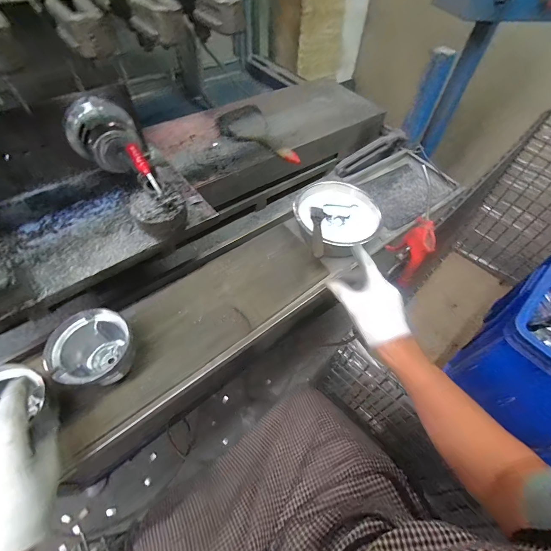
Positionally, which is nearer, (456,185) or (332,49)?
(456,185)

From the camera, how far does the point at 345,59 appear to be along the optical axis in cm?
164.3

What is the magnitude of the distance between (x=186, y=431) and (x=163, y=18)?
111.6 cm

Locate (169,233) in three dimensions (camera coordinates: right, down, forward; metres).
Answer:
(-0.147, -0.061, 0.414)

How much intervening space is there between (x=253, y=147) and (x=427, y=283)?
105.9cm

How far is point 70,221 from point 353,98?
29.88 inches

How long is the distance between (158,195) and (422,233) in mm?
400

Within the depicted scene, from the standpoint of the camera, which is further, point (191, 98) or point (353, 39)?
point (353, 39)

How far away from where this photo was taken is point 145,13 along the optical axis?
0.252m

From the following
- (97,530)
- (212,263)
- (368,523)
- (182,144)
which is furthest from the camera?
(97,530)

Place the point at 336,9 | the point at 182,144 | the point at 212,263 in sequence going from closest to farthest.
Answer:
the point at 212,263 < the point at 182,144 < the point at 336,9

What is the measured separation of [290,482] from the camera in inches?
21.37

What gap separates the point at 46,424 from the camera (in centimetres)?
34.5

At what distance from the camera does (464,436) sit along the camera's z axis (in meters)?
0.339

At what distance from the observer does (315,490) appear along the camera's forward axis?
0.498m

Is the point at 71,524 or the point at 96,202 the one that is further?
the point at 71,524

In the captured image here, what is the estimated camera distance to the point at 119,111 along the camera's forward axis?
437 mm

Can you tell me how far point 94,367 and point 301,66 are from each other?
1697 millimetres

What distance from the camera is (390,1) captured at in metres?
1.330

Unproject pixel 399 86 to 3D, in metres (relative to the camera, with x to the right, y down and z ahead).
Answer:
(0.708, -1.073, 1.572)

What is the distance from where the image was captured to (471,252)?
1324 mm

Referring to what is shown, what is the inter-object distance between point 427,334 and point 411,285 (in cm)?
23.7

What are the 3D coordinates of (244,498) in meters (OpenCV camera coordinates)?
(-0.055, 0.415, 0.564)
